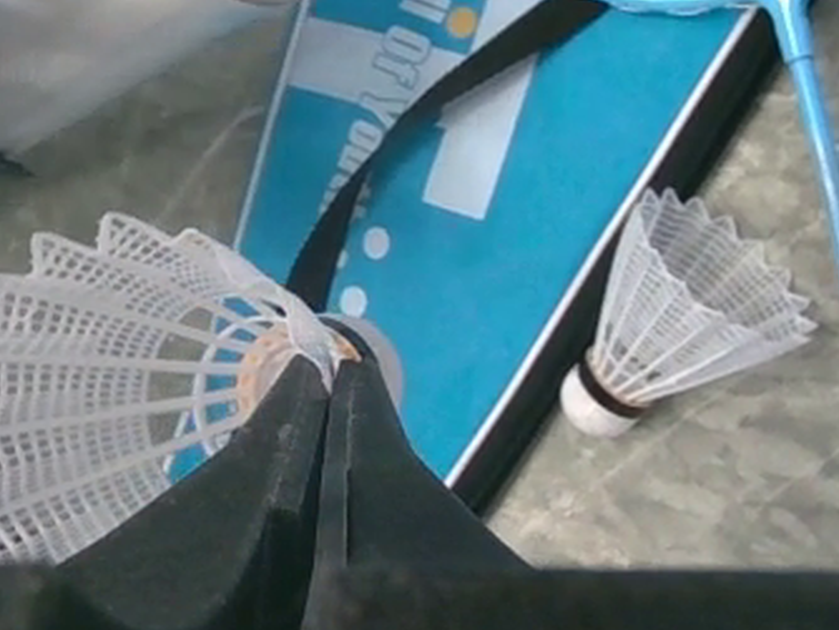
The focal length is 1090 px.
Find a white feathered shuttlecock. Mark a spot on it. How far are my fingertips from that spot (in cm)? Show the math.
Where the fingertips would meet: pixel (334, 375), depth: about 14.9 cm
White feathered shuttlecock: pixel (679, 287), depth: about 30.2 cm
Forward = object depth - fingertip depth = 30.2 - 14.9 = 15.3 cm
Right of the fingertips: about 9.0 cm
Down from the fingertips: about -0.5 cm
Straight-line distance = sqrt(forward^2 + right^2 + down^2) = sqrt(15.3^2 + 9.0^2 + (-0.5)^2) = 17.8 cm
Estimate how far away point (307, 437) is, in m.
0.109
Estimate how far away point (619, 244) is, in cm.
33.4
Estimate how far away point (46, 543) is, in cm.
15.9
